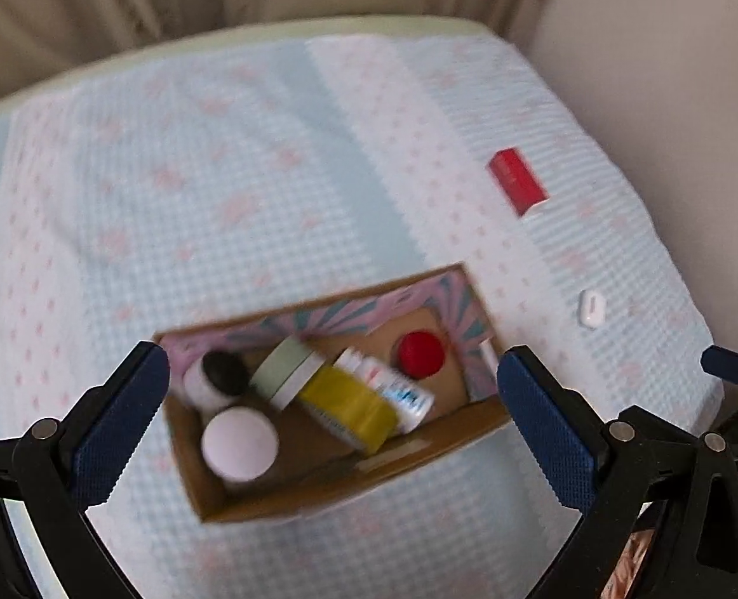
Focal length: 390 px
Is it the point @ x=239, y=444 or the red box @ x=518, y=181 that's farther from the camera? red box
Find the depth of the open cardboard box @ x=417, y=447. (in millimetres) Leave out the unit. 345
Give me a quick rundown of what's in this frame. An open cardboard box holding several bottles and capped containers sits between two dark gripper fingers. It rests on a light blue and white patterned cloth, with a small red box and a small white item lying off to the right.
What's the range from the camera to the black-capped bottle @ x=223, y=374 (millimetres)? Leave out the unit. 343
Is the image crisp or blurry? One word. Blurry
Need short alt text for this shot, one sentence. A robot gripper straddles an open box of small containers on a patterned cloth.
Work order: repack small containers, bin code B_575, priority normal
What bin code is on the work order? Bin code B_575
